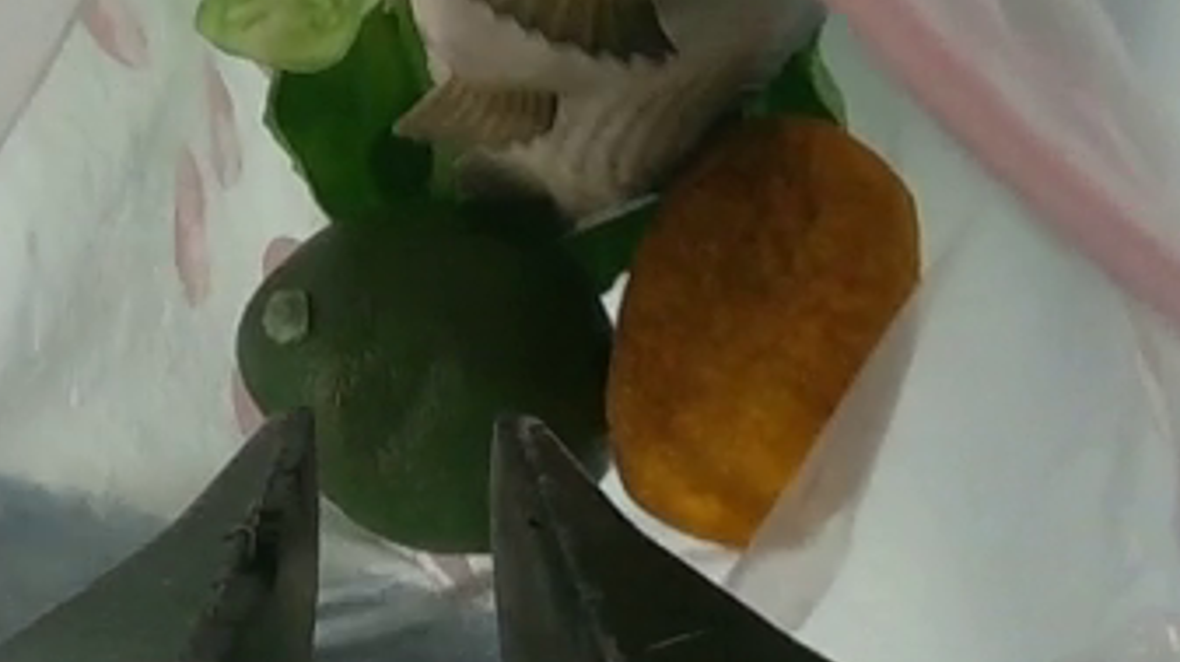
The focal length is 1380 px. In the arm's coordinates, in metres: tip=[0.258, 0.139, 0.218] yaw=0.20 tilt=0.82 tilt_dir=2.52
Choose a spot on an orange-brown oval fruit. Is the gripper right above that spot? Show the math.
Orange-brown oval fruit: pixel (758, 320)
Going straight down, the gripper lands at: (706, 253)
Gap right in the picture ≈ 0.008 m
Gap up in the picture ≈ -0.009 m
Picture right, in the arm's axes = (cos(yaw), sin(yaw)) = (cos(0.20), sin(0.20)) = (0.980, 0.199)
Picture up, in the arm's axes = (-sin(yaw), cos(yaw)) = (-0.199, 0.980)
Move = gap right * picture right + gap up * picture up = 0.008 * (0.980, 0.199) + (-0.009) * (-0.199, 0.980) = (0.010, -0.007) m
Target = tip + move = (0.258, 0.139) + (0.010, -0.007) = (0.268, 0.132) m
Length of the move = sqrt(0.010^2 + (-0.007)^2) = 0.012 m
Lined up (within 0.02 m)? 0.012 < 0.02, so yes
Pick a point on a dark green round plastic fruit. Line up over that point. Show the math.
Dark green round plastic fruit: pixel (418, 355)
Going straight down, the gripper lands at: (706, 253)
Gap right in the picture ≈ -0.027 m
Gap up in the picture ≈ -0.011 m
Picture right, in the arm's axes = (cos(yaw), sin(yaw)) = (cos(0.20), sin(0.20)) = (0.980, 0.199)
Picture up, in the arm's axes = (-sin(yaw), cos(yaw)) = (-0.199, 0.980)
Move = gap right * picture right + gap up * picture up = -0.027 * (0.980, 0.199) + (-0.011) * (-0.199, 0.980) = (-0.024, -0.016) m
Target = tip + move = (0.258, 0.139) + (-0.024, -0.016) = (0.234, 0.123) m
Length of the move = sqrt((-0.024)^2 + (-0.016)^2) = 0.029 m
Lined up to begin with (within 0.02 m)? 0.029 >= 0.02, so no
